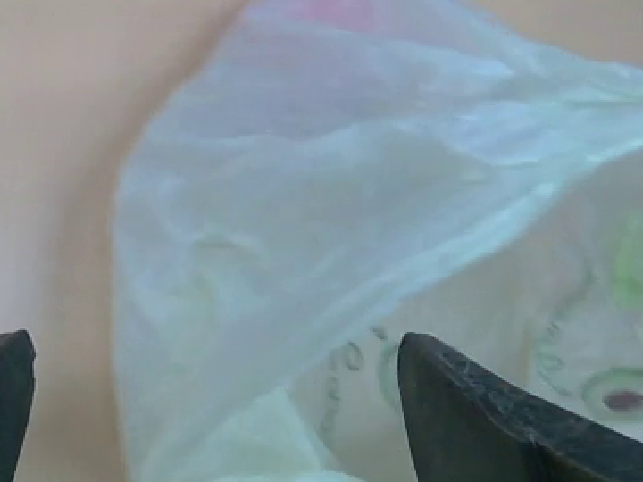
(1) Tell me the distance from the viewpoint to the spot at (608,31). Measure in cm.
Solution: About 55.1 centimetres from the camera.
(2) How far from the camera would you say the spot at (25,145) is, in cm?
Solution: Somewhere near 34.0 centimetres.
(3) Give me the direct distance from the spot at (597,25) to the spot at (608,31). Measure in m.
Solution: The distance is about 0.011 metres.
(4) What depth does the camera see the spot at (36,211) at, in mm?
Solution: Around 338 millimetres.
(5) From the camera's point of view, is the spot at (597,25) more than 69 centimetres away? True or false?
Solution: false
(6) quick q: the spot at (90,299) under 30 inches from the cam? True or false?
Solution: true
